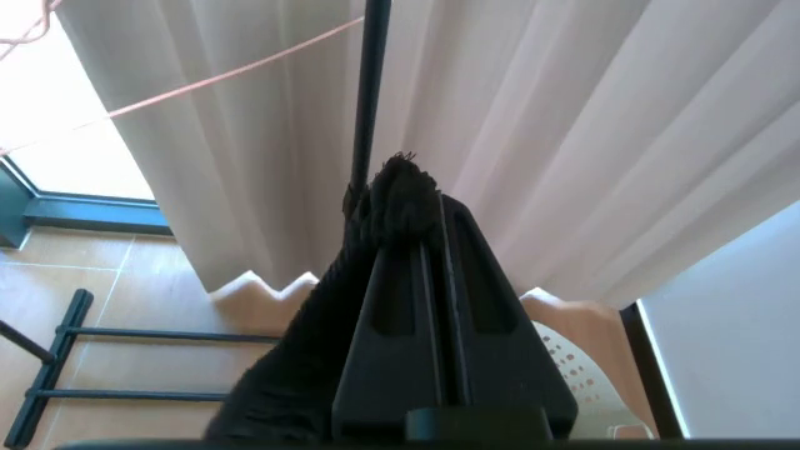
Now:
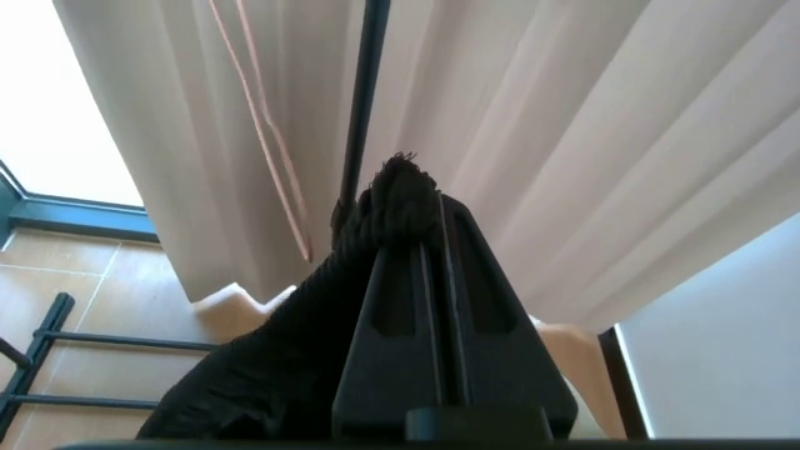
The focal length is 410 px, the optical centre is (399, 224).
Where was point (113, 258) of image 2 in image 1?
[127, 252]
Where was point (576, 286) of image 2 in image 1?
[597, 262]
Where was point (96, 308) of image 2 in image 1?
[115, 302]
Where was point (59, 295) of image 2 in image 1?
[77, 291]
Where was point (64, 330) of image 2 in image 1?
[85, 326]
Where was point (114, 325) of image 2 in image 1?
[133, 319]
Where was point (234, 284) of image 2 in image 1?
[249, 272]
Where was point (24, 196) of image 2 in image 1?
[37, 195]
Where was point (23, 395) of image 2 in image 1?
[50, 390]
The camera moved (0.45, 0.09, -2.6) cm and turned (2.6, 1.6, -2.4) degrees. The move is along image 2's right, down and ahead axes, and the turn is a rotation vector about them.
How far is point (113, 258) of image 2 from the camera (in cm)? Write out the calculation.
Same point in image 1: (127, 252)
Lens distortion: small
Corrected for the turn = (127, 252) rotated by (-2.6, -1.6, 2.4) degrees = (108, 260)
Disparity in x = 108 − 113 = -5 px, too small to triangulate
Depth ≈ 127.1 cm
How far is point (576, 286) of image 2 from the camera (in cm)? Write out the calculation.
Same point in image 1: (597, 262)
Lens distortion: small
Corrected for the turn = (597, 262) rotated by (-2.6, -1.6, 2.4) degrees = (582, 288)
Disparity in x = 582 − 576 = 6 px, too small to triangulate
Depth ≈ 120.4 cm
